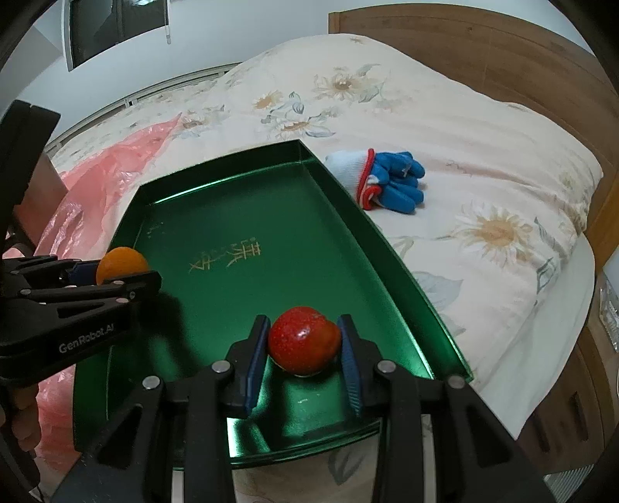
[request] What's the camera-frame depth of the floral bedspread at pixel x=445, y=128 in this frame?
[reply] ~290 millimeters.
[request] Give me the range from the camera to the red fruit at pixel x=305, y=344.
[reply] ~91 millimeters.
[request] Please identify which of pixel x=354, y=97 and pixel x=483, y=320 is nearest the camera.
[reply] Pixel x=483, y=320.
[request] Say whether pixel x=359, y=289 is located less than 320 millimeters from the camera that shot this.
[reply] Yes.
